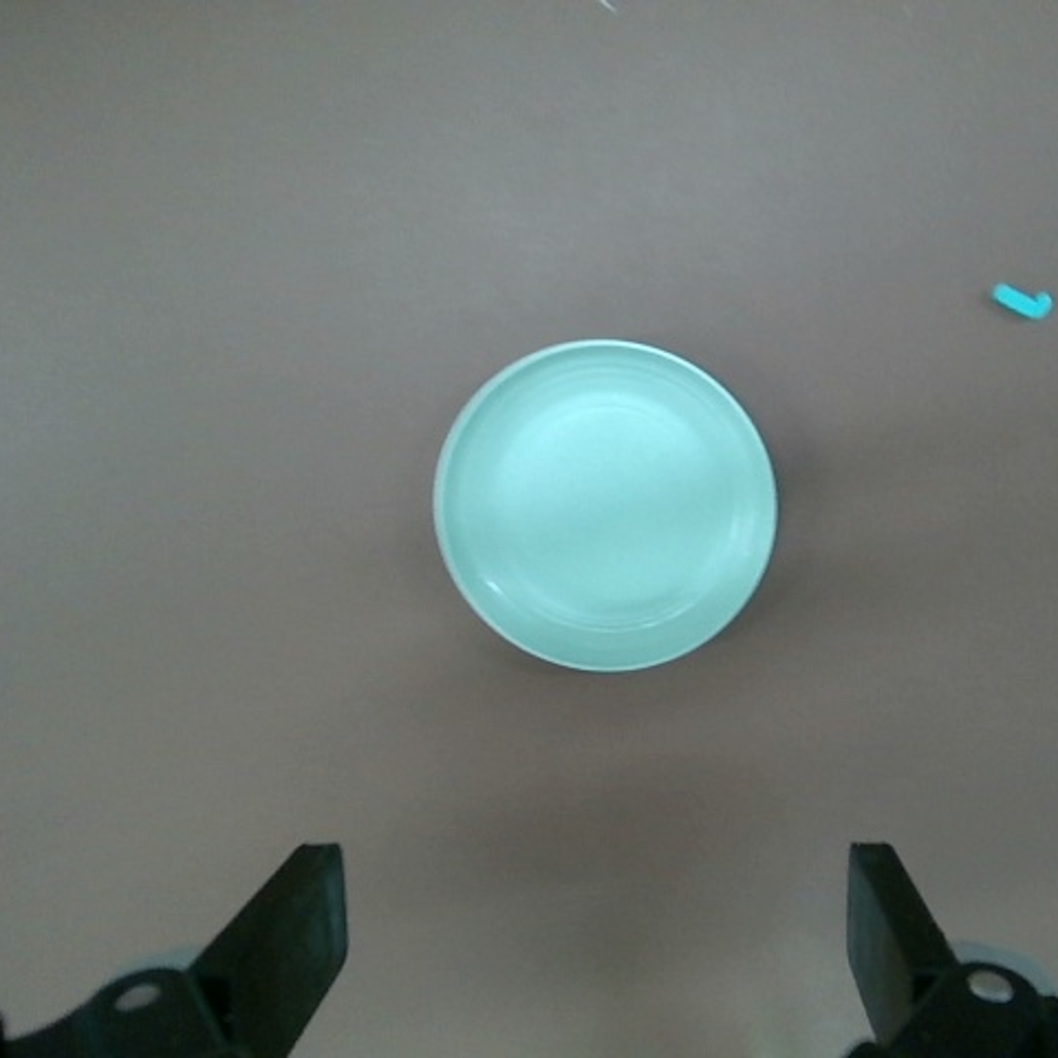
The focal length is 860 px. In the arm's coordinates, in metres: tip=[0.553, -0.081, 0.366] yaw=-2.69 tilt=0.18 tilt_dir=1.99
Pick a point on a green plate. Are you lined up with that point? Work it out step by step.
Green plate: pixel (605, 474)
Where the gripper would land: (637, 483)
Error right in the image ≈ -0.020 m
Error up in the image ≈ 0.005 m
Image right, in the arm's axes = (cos(yaw), sin(yaw)) = (cos(-2.69), sin(-2.69)) = (-0.900, -0.436)
Image up, in the arm's axes = (-sin(yaw), cos(yaw)) = (0.436, -0.900)
Move = error right × image right + error up × image up = -0.020 × (-0.900, -0.436) + 0.005 × (0.436, -0.900) = (0.020, 0.004) m
Target = tip + move = (0.553, -0.081) + (0.020, 0.004) = (0.573, -0.077) m
Distance to move = √(0.020² + 0.004²) = 0.02040 m
Lined up (within 0.02 m)? 0.02040 ≥ 0.02, so no
